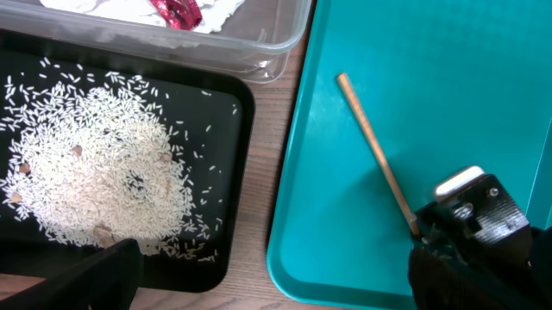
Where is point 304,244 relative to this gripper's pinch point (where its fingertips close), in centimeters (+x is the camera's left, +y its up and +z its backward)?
(-3.0, -5.9, -19.5)

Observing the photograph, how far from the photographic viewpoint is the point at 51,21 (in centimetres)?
16.0

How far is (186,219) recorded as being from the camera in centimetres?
27.1

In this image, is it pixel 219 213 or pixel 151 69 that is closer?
pixel 151 69

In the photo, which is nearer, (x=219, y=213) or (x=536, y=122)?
(x=219, y=213)

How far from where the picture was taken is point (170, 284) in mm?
255

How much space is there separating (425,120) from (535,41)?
0.15 metres

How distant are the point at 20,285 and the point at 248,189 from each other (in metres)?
0.23

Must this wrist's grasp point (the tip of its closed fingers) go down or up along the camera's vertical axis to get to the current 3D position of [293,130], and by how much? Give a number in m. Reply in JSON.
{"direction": "up", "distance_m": 0.058}

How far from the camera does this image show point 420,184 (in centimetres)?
29.9

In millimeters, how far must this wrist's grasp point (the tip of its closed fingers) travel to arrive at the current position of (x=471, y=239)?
161

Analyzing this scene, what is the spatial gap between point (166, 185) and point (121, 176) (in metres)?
0.04

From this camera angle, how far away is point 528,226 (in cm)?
18.3

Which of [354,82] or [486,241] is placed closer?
[486,241]

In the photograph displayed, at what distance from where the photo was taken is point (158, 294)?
278 millimetres

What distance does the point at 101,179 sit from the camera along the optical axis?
257 mm

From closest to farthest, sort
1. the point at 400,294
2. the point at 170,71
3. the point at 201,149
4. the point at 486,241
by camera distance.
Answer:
the point at 486,241, the point at 170,71, the point at 201,149, the point at 400,294

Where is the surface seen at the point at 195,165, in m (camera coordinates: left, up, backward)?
(0.078, -0.009, -0.268)

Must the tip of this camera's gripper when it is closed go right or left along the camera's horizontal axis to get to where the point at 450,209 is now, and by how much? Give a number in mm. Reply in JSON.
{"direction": "right", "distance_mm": 119}

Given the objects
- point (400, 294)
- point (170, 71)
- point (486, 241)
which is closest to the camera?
point (486, 241)

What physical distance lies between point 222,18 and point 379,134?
7.39 inches

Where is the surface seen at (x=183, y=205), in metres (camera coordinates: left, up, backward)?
(0.090, -0.048, -0.270)

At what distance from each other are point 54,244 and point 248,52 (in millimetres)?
253

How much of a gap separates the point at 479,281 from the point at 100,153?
0.933ft

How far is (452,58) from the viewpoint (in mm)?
291

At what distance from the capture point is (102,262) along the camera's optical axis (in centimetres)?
7.4

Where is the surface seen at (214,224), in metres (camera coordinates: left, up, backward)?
(0.061, -0.068, -0.276)
